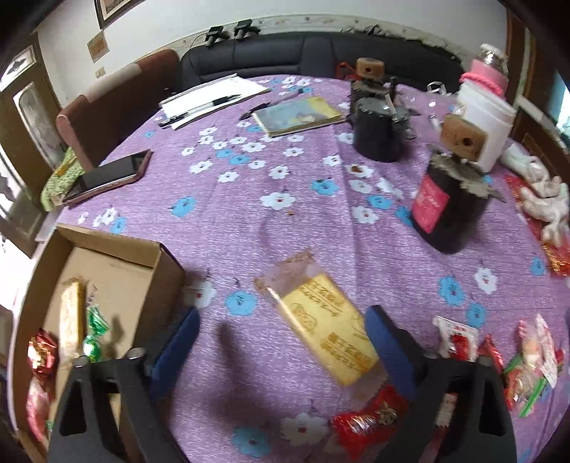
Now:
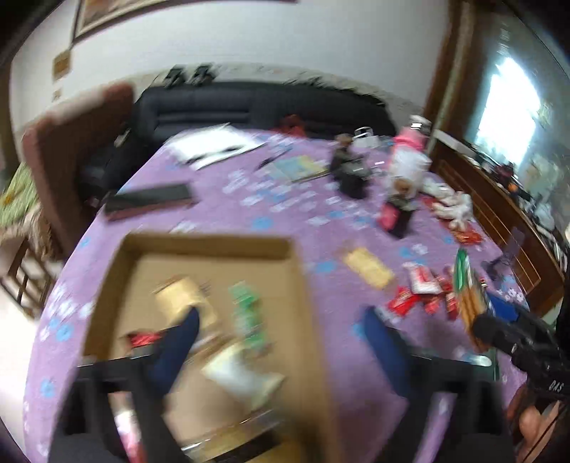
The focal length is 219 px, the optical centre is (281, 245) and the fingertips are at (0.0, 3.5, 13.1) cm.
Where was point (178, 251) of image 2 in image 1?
[90, 248]
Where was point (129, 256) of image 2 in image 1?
[60, 251]
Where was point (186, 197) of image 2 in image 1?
[131, 173]
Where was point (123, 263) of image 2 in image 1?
[52, 258]
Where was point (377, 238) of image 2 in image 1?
[398, 248]
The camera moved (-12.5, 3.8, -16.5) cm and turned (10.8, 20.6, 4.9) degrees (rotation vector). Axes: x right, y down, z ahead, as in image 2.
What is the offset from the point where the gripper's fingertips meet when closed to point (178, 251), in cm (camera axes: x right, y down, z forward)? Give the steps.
In image 1: (90, 248)
Lens distortion: too large to triangulate
Depth by eye ≈ 24.2 cm
Right of the camera ≈ -12.4 cm
Down from the camera ≈ 0.8 cm
Offset = (right, down, depth) - fingertips = (-12.4, 0.8, 24.2) - (0.0, 3.5, 13.1) = (-12.4, -2.7, 11.1) cm
Between the fingers? no
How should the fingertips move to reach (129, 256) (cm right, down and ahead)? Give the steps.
In image 1: (60, 251)
Lens distortion: too large to triangulate
Depth by eye ≈ 21.8 cm
Right of the camera ≈ -18.3 cm
Down from the camera ≈ 1.4 cm
Offset = (right, down, depth) - fingertips = (-18.3, 1.4, 21.8) - (0.0, 3.5, 13.1) = (-18.3, -2.1, 8.7) cm
Between the fingers? no
